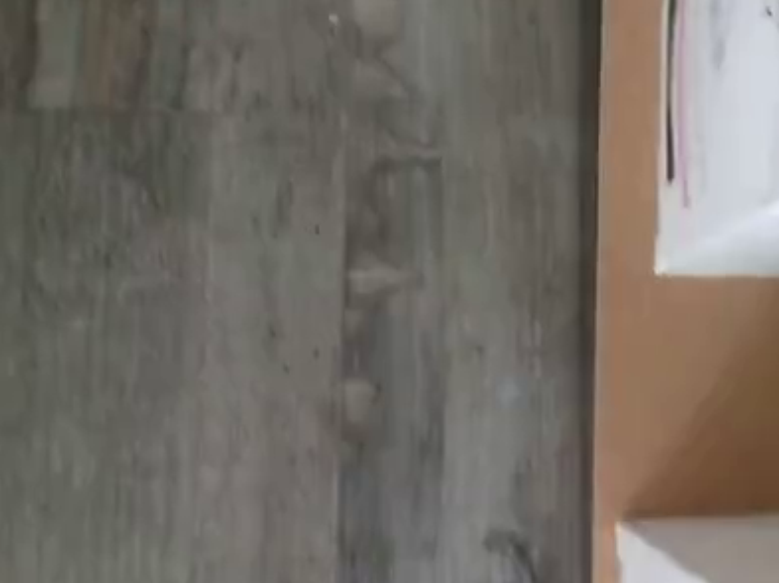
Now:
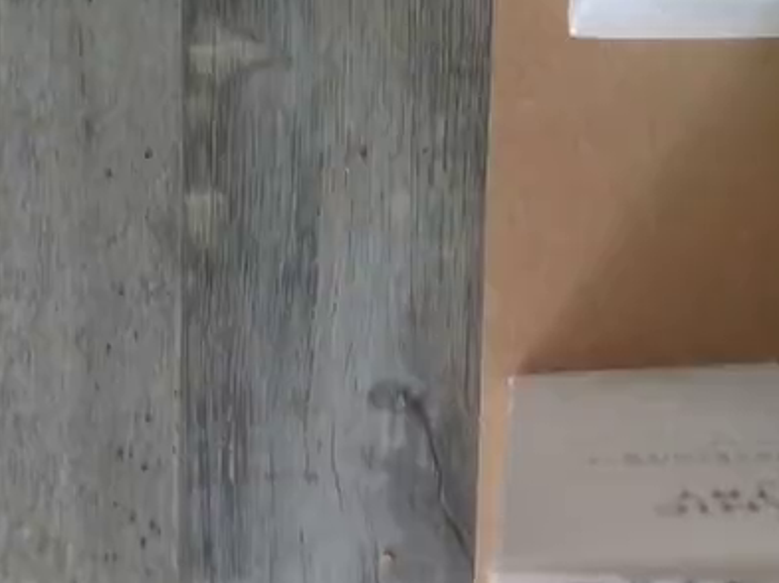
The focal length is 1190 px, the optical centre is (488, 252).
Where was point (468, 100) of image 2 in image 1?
[558, 311]
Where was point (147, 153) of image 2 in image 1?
[315, 353]
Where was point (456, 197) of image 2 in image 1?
[550, 385]
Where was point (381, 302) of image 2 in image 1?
[493, 468]
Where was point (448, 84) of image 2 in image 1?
[543, 299]
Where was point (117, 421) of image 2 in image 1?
[287, 564]
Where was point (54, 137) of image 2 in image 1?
[245, 341]
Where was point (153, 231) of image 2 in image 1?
[318, 413]
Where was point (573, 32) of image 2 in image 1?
[658, 271]
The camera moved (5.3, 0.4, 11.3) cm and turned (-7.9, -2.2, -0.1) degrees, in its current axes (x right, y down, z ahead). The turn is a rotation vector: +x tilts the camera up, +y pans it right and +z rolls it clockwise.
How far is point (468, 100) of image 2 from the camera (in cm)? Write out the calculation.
Same point in image 1: (558, 311)
Lens distortion: small
Corrected for the turn = (558, 311) rotated by (7.9, 2.2, 0.1) degrees = (604, 147)
Disparity in x = 604 - 468 = 136 px
Pixels from centre = 604 - 488 = 116 px
Depth = (focal length * move right - pixels from centre * move ahead) / disparity = (1190 * 5.3 - 116 * 11.3) / 136 = (6307 - 1310.8) / 136 = 4996.2 / 136 = 36.7 cm
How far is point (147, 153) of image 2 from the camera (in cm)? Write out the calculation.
Same point in image 1: (315, 353)
Lens distortion: small
Corrected for the turn = (315, 353) rotated by (7.9, 2.2, 0.1) degrees = (362, 188)
Disparity in x = 362 - 147 = 215 px
Pixels from centre = 362 - 488 = -126 px
Depth = (focal length * move right - pixels from centre * move ahead) / disparity = (1190 * 5.3 - (-126) * 11.3) / 215 = (6307 - (-1423.8)) / 215 = 7730.8 / 215 = 36.0 cm
